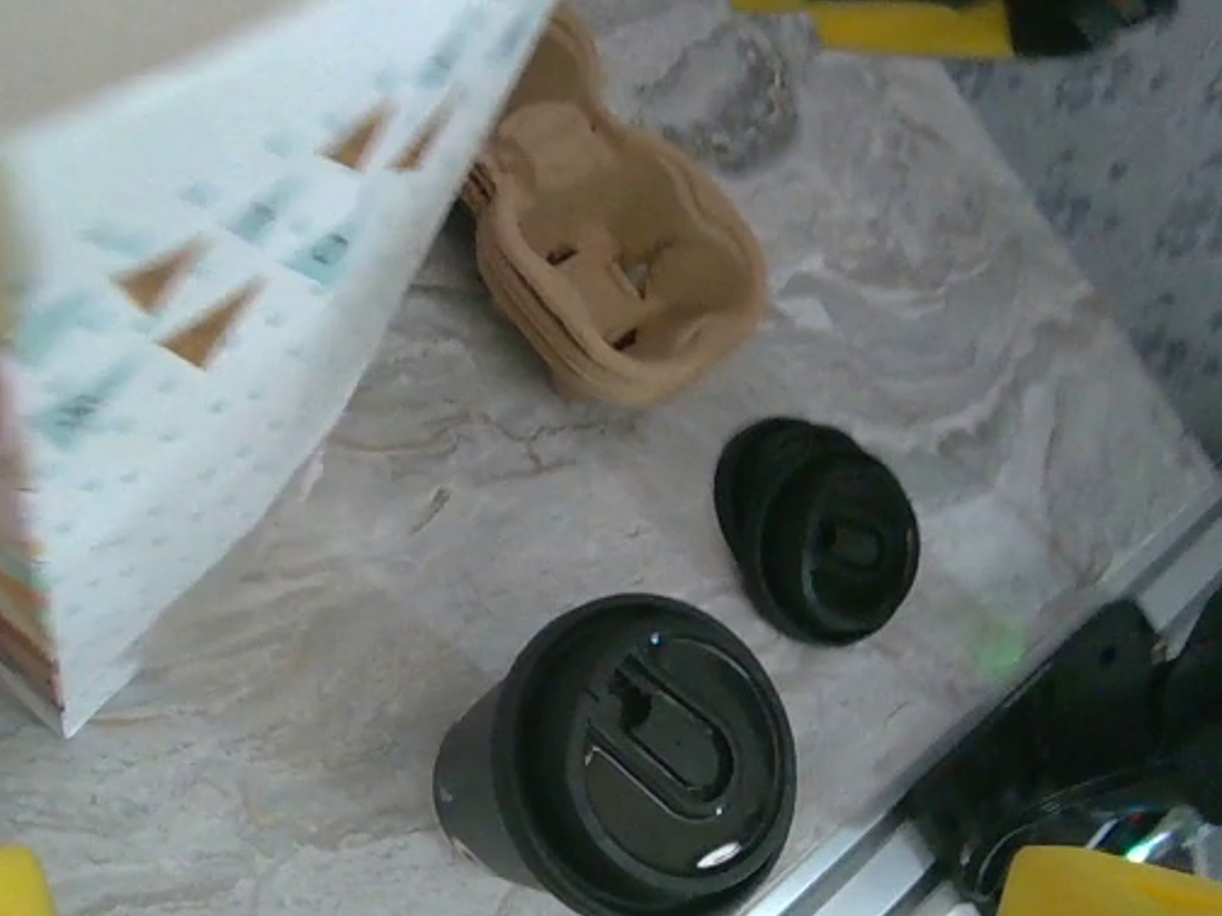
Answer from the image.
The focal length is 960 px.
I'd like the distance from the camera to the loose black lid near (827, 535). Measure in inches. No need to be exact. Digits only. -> 16
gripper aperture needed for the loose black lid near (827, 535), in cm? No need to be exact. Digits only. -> 8
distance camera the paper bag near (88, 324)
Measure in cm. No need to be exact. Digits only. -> 10
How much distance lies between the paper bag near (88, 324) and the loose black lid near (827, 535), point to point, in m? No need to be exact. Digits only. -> 0.35
